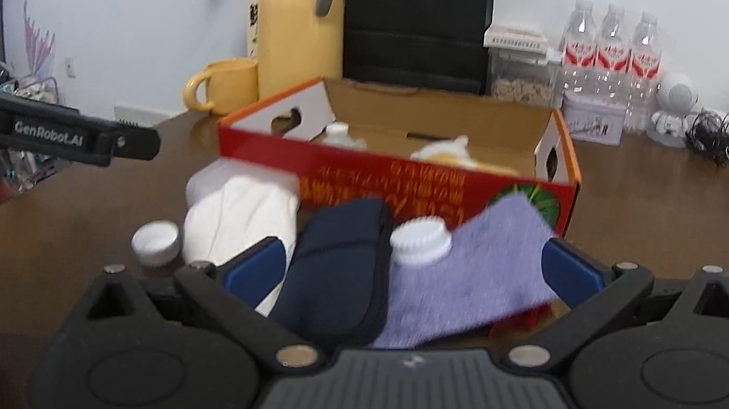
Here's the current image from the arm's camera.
How wide is the small white lid seen at x=418, y=242, for grasping purposes? Answer: The small white lid seen at x=418, y=242 is approximately 3.9 cm in width.
Where along the depth axis is the red cardboard box, counting from the camera? Answer: The red cardboard box lies at roughly 50.9 cm from the camera.
distance the small white lid seen at x=418, y=242 and the red cardboard box seen at x=516, y=148 Answer: The segment joining the small white lid seen at x=418, y=242 and the red cardboard box seen at x=516, y=148 has a length of 29.8 cm.
Find the depth of the small white lid seen at x=418, y=242. Answer: From the viewpoint of this photo, the small white lid seen at x=418, y=242 is 24.7 cm away.
